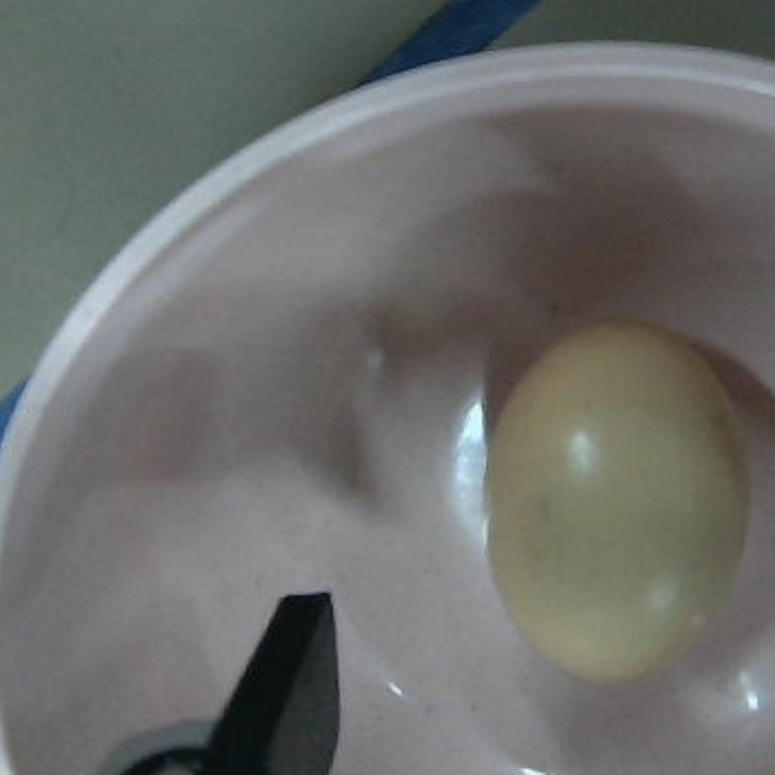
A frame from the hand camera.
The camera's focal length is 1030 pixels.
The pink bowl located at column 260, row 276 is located 7.7 cm from the end effector's fingertips.
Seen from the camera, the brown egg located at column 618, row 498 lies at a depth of 14.8 cm.
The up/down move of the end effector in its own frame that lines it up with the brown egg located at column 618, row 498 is 2.4 cm up.
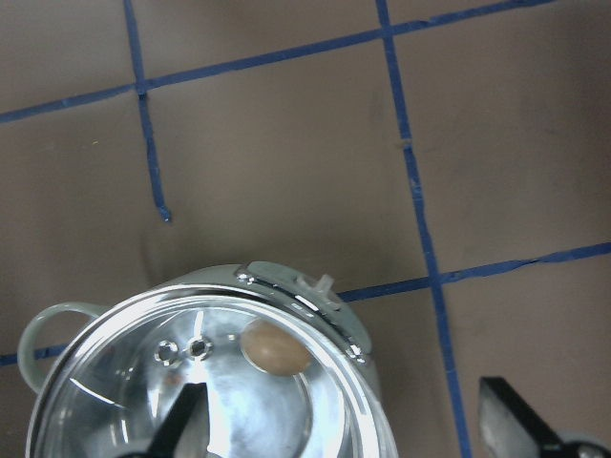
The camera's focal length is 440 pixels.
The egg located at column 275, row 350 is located 18.6 cm from the end effector's fingertips.
